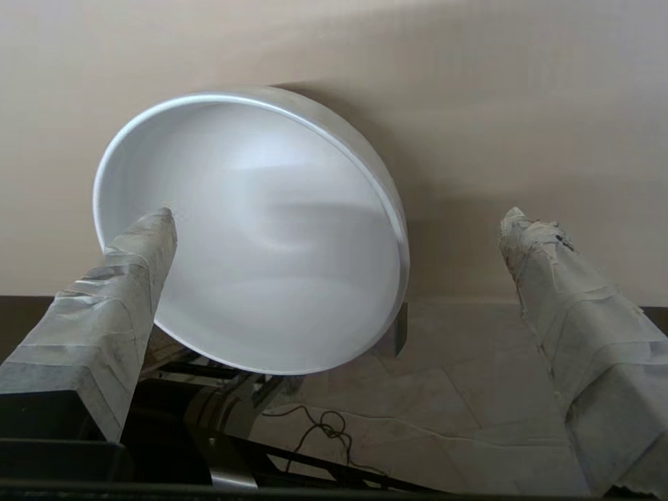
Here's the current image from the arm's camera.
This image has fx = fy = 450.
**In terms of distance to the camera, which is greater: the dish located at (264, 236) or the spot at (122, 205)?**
The dish located at (264, 236).

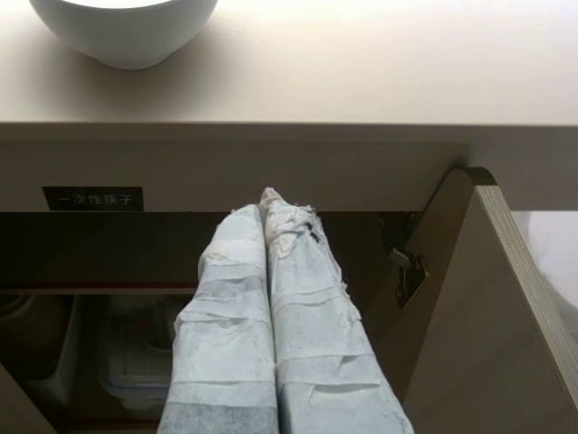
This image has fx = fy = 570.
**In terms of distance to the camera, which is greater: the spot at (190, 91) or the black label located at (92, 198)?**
The black label located at (92, 198).

